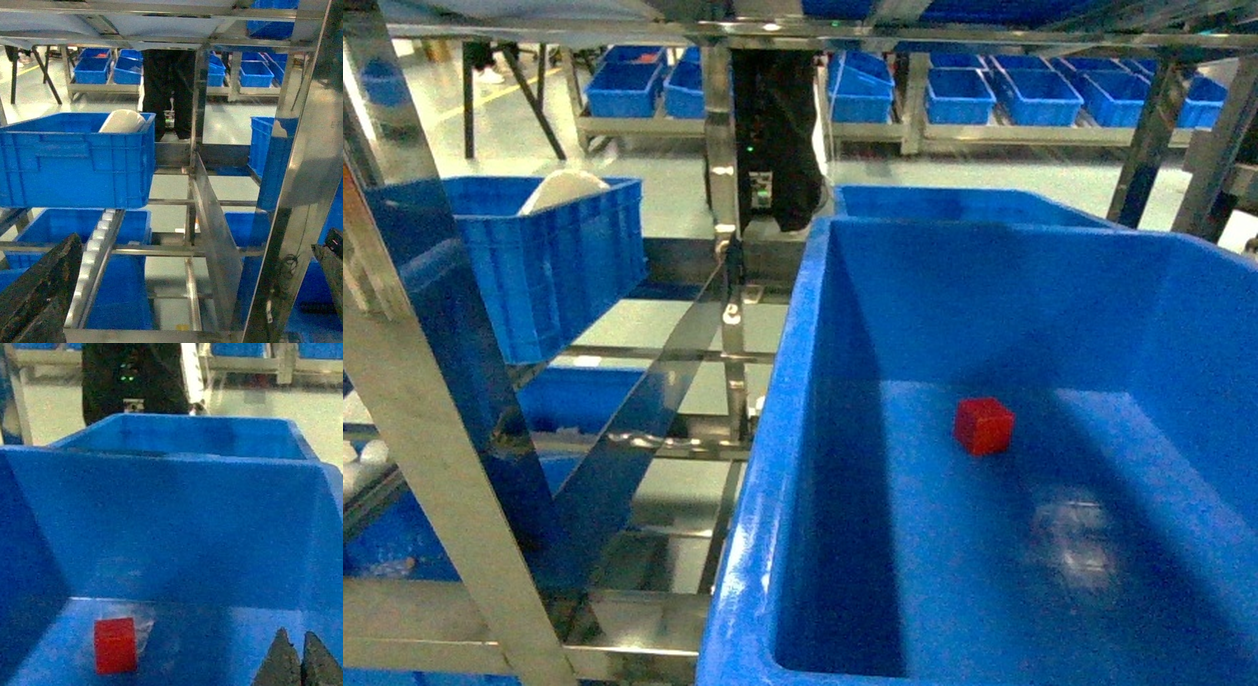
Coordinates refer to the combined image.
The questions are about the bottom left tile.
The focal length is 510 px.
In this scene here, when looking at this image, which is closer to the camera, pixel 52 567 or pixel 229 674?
pixel 229 674

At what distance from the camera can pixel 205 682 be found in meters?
0.454

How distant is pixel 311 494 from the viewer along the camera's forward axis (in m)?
0.513

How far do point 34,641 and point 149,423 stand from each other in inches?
21.76

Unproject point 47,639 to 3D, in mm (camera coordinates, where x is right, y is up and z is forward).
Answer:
(-121, -125, 526)

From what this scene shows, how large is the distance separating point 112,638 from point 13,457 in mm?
226

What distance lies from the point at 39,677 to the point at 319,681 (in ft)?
1.417

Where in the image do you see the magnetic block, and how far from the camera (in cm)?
(114,644), 46.4 cm

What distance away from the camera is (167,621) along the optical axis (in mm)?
548

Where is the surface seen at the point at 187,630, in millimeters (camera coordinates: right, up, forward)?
(17, -121, 531)

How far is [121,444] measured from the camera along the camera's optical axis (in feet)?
3.129

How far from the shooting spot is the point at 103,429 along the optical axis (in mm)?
863

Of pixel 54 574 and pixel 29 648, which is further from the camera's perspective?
pixel 54 574

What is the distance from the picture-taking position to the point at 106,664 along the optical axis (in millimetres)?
468

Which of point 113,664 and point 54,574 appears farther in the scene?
point 54,574

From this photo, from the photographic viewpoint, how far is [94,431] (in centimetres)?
81.8

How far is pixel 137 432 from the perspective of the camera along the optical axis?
38.42 inches

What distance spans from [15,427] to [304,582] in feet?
2.158
